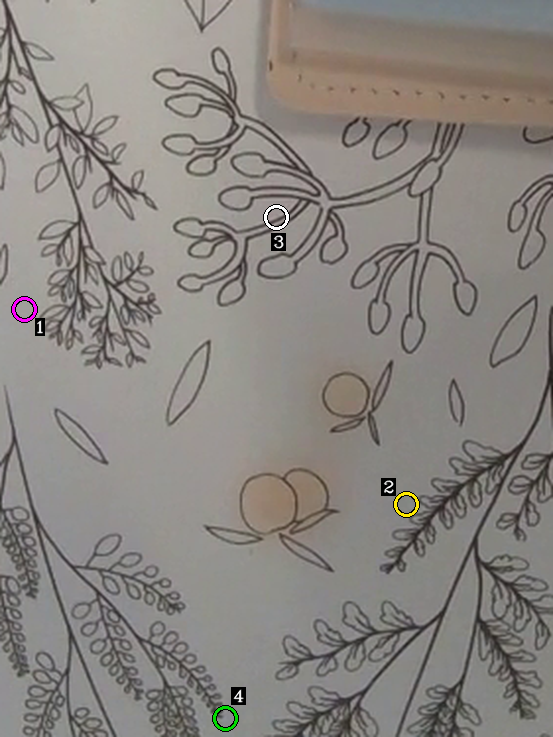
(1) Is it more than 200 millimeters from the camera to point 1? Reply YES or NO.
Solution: NO
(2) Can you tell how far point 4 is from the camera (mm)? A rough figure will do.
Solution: 143 millimeters
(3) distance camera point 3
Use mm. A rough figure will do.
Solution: 120 millimeters
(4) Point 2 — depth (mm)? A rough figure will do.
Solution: 130 millimeters
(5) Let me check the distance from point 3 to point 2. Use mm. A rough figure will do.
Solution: 46 millimeters
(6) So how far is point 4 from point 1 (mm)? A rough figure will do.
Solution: 70 millimeters
